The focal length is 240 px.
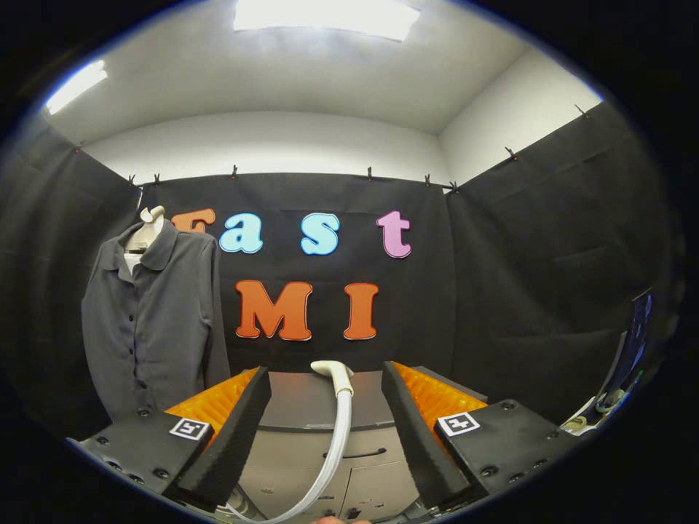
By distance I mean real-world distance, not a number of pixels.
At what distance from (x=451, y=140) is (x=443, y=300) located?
6.865 feet

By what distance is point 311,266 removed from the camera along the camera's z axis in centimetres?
124.8

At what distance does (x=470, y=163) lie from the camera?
193.1 cm

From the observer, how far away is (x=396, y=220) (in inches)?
55.84

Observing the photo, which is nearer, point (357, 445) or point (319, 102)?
point (357, 445)

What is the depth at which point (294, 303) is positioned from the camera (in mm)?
1190

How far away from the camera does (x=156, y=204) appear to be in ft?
3.741

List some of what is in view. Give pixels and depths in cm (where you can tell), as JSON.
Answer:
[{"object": "stand", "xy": [630, 349]}, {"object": "dark handle", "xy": [357, 455]}, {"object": "grey cabinet", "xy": [320, 437], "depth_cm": 30.7}, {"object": "pale mannequin torso", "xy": [147, 227], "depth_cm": 50.0}, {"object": "dark grey button-up shirt", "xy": [153, 320], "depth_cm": 41.5}]

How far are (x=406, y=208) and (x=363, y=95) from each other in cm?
162.4

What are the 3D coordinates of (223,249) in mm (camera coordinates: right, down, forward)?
(-668, -80, 1151)

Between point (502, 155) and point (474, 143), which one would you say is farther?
point (474, 143)

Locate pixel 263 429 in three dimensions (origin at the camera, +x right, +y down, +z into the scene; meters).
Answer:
(-0.148, 0.350, 0.309)

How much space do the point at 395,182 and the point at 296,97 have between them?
1.620 meters

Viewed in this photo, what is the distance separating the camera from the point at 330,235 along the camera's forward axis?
4.300ft

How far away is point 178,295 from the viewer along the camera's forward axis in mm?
455

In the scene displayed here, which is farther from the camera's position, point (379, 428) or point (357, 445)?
point (379, 428)

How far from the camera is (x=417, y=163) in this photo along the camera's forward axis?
2265 mm

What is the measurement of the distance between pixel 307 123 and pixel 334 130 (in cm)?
30.1
